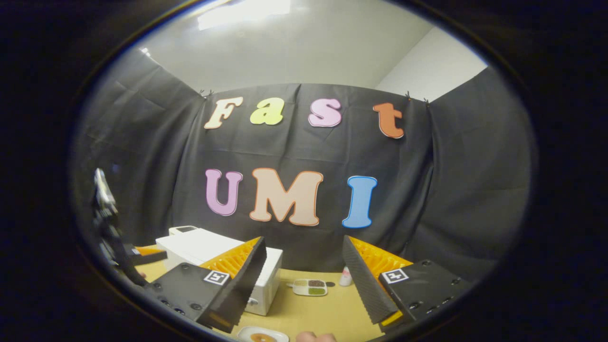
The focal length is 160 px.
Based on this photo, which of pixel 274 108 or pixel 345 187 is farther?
pixel 274 108

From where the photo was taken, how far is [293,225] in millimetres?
727

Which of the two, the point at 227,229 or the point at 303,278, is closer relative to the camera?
the point at 303,278

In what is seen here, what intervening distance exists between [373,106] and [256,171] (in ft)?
2.747

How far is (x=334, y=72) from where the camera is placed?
1657 mm

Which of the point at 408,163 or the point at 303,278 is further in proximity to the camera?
the point at 408,163

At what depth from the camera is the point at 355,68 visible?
153.2 cm

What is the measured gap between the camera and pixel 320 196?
2.430 ft

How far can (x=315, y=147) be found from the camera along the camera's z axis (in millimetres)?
789

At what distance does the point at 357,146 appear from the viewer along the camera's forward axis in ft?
2.510

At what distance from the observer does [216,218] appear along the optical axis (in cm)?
75.9

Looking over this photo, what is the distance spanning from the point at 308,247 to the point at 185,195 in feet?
2.838

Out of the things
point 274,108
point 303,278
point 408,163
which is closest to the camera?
point 303,278

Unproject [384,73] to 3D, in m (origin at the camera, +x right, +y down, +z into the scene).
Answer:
(1.144, -1.641, 1.478)

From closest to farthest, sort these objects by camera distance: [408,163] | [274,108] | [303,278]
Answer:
[303,278] < [408,163] < [274,108]

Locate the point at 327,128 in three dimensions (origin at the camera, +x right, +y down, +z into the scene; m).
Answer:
(0.127, -0.292, 0.806)

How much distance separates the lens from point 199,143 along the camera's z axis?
84.5 centimetres

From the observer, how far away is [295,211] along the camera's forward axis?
0.737 metres

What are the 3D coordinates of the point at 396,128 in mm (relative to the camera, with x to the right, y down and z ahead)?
(547, -308, 756)

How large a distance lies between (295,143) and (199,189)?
681 mm

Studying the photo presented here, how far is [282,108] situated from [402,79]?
1.492 meters

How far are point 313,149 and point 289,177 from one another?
206 mm

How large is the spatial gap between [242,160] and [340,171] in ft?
1.771
